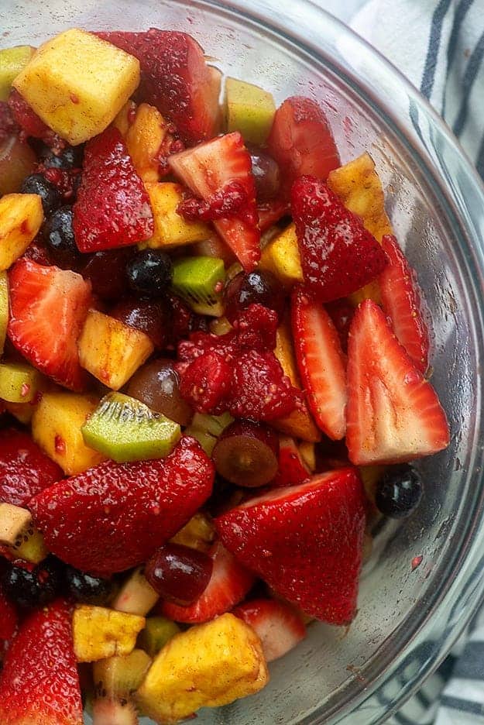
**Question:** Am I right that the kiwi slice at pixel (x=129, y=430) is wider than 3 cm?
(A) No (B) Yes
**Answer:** (A)

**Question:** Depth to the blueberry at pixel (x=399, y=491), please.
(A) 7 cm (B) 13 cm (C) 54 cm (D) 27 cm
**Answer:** (D)

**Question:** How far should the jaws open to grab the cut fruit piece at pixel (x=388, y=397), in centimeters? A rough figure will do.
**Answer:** 2 cm.

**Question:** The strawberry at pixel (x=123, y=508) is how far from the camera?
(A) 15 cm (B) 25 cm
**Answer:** (B)

